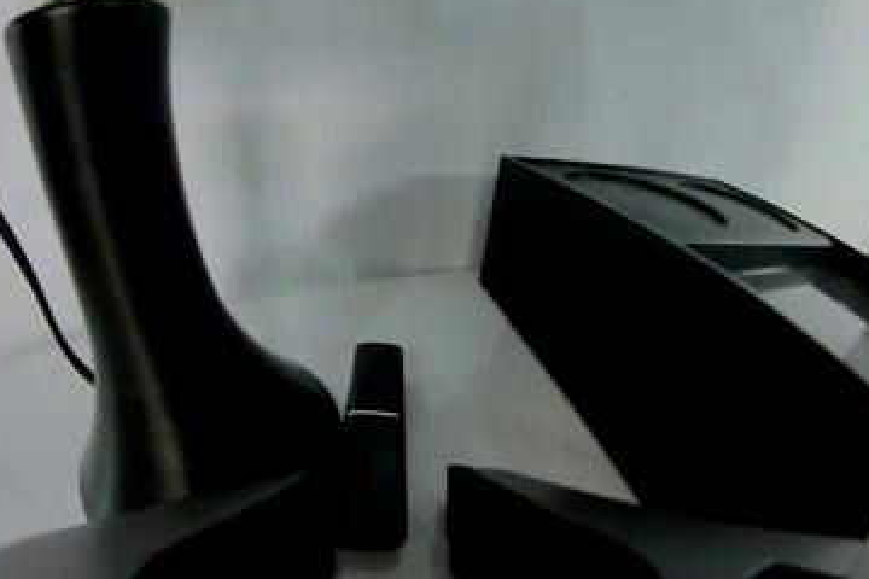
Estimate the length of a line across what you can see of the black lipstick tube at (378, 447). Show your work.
Actual size ≈ 1.9 cm
Edge pixels: (343, 447), (404, 447)
Size in the image = 404 - 343 = 61 px
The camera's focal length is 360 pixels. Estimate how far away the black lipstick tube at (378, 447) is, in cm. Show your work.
Distance = focal length * actual size / size in the image = 360 * 1.9 / 61 = 11.2 cm
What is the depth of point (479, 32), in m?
0.17
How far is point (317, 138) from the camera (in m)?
0.18
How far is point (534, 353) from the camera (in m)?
0.17
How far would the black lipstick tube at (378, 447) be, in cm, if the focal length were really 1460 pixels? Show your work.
Distance = focal length * actual size / size in the image = 1460 * 1.9 / 61 = 45.5 cm
